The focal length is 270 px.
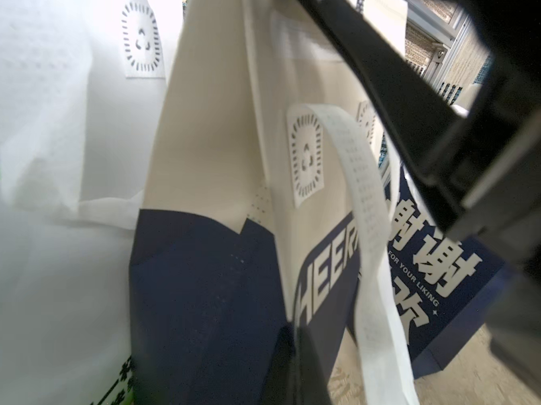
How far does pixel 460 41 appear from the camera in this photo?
0.514 m

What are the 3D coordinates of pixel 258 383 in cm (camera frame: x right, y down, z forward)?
(-0.4, 6.6, 11.0)

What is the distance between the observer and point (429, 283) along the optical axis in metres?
0.235

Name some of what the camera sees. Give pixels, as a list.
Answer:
- bag (209, 143)

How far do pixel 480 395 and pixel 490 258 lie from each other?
0.195 metres

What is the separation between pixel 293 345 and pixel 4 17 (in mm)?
112

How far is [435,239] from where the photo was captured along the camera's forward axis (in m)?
0.236

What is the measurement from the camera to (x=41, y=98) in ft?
0.269

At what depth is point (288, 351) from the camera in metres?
0.083

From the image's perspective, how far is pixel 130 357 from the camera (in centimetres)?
16.9

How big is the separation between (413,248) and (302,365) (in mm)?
219

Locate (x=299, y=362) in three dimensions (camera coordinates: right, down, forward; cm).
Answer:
(0.9, 4.2, 7.8)

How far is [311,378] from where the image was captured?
7.2 centimetres

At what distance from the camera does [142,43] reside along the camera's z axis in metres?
0.113
